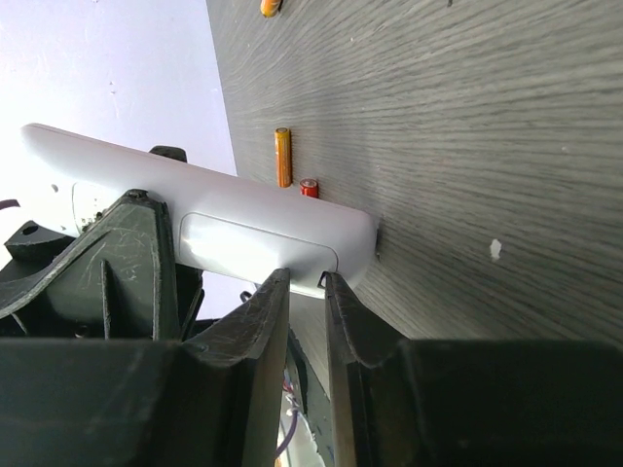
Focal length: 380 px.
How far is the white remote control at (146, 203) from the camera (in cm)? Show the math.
Real size ≈ 12.9 cm
Edges: (24, 171), (368, 262)
Apparent size = √((368 − 24)² + (262 − 171)²) = 356 px
Depth = focal length × real size / apparent size = 380 × 12.9 / 356 = 13.8 cm
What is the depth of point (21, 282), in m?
0.160
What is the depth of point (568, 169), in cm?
7.0
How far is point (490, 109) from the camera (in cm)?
8.5
